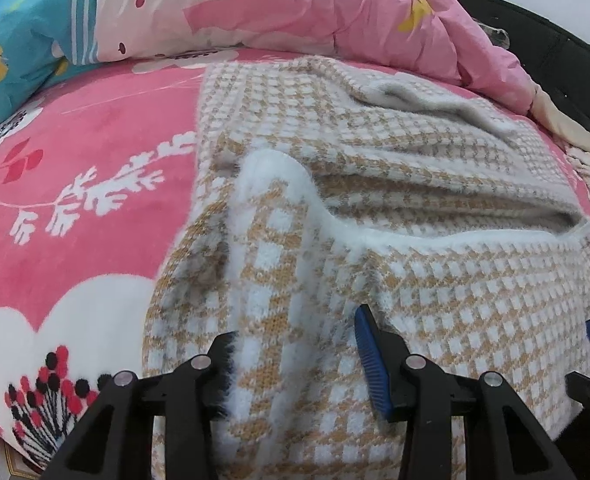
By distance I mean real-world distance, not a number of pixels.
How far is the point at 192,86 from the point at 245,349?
1.024 ft

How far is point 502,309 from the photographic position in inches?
4.17

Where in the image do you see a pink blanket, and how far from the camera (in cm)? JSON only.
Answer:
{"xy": [88, 179], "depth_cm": 16.5}

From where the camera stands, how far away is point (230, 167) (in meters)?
0.138

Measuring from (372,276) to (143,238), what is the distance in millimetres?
127

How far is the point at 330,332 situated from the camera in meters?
0.100

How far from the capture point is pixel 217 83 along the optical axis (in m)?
0.202

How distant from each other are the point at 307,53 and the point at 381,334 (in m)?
0.467

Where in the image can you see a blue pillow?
[23, 46]

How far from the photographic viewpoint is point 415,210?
15.5 cm

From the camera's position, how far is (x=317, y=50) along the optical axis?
0.383 m

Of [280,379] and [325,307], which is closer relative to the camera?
[280,379]

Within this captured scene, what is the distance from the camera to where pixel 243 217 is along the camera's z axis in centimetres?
8.7

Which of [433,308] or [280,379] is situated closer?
[280,379]

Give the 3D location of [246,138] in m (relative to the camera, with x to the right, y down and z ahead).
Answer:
(-0.027, -0.055, 0.136)

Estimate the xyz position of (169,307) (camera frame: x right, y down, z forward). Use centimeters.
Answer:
(-5.4, 2.9, 10.5)

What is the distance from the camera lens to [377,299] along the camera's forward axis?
0.110m

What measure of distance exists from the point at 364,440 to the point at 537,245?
0.173m

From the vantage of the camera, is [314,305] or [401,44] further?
[401,44]
